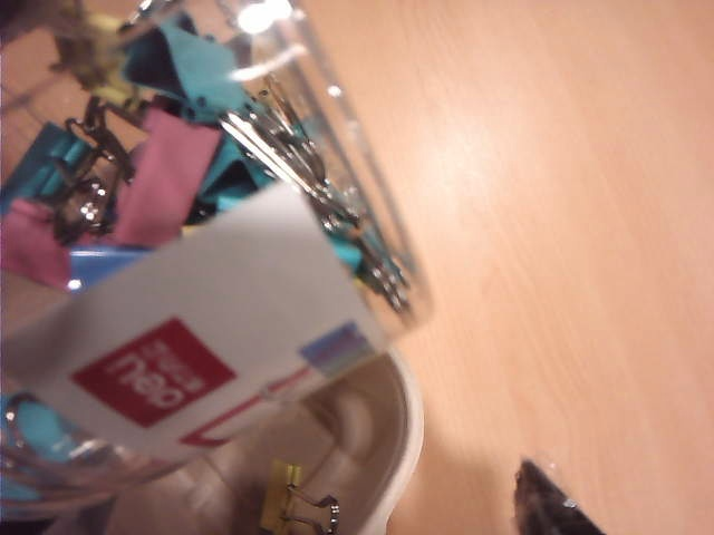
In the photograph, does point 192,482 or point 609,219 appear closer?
point 192,482

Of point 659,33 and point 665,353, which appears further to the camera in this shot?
point 659,33

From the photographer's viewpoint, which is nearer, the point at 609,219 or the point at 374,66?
the point at 609,219

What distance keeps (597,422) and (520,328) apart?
0.171 feet

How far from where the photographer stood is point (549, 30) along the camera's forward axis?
0.326 meters

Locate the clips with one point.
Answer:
[169, 167]

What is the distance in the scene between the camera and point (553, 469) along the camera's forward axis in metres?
0.219

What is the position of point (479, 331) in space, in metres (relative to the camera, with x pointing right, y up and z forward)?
(0.056, -0.032, 0.245)

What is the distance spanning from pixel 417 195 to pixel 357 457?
14.0cm

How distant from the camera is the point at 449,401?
0.232 meters

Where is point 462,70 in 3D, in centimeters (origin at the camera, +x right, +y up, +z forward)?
(6.1, 12.0, 31.4)

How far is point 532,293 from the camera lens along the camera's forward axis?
0.829 ft

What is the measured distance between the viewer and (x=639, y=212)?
0.270 metres

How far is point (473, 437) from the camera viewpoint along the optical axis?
0.741ft

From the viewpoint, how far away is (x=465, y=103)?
11.93 inches

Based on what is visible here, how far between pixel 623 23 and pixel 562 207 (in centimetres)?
14.8

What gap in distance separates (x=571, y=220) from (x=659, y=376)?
0.284ft

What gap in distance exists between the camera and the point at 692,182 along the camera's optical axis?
0.277 metres
